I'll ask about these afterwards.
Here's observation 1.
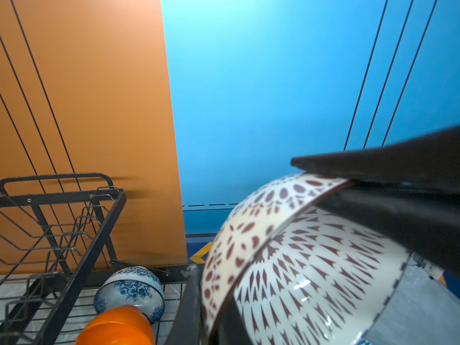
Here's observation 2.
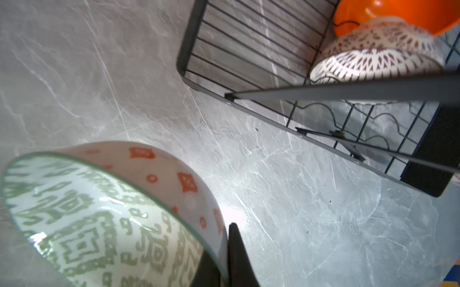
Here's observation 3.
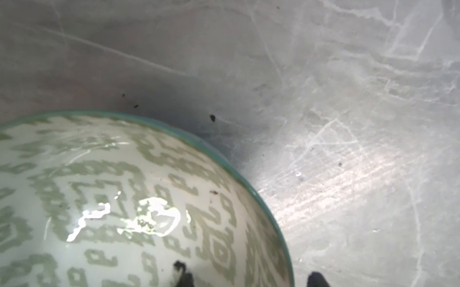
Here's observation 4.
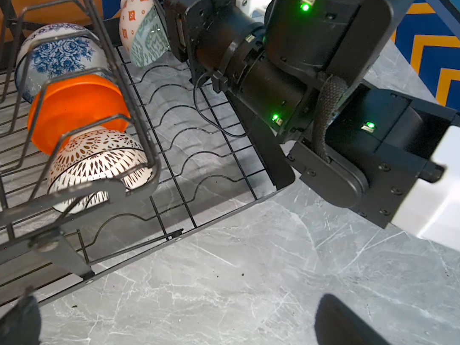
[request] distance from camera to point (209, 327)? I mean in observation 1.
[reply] about 60 millimeters
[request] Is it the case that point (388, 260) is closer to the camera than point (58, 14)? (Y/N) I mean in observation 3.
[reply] N
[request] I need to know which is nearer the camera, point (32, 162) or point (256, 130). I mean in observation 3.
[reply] point (32, 162)
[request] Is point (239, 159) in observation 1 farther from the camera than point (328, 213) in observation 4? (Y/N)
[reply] N
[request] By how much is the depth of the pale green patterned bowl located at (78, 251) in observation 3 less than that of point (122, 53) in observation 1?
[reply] 132 millimeters
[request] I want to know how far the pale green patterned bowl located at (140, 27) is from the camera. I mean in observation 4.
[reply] about 290 millimeters
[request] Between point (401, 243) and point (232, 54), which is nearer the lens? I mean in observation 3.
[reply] point (232, 54)
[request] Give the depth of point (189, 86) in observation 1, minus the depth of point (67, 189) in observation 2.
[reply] 217 millimeters
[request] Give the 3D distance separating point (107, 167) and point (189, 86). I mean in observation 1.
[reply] about 211 millimeters
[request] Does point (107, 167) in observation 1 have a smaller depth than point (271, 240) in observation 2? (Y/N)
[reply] N
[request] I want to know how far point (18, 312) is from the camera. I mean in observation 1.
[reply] about 281 millimeters
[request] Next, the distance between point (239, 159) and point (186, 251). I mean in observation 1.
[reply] about 255 millimeters
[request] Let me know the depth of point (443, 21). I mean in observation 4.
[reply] about 609 millimeters
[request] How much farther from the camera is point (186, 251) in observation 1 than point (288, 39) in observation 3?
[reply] 347 millimeters
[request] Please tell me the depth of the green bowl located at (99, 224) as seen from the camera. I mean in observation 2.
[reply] about 109 millimeters
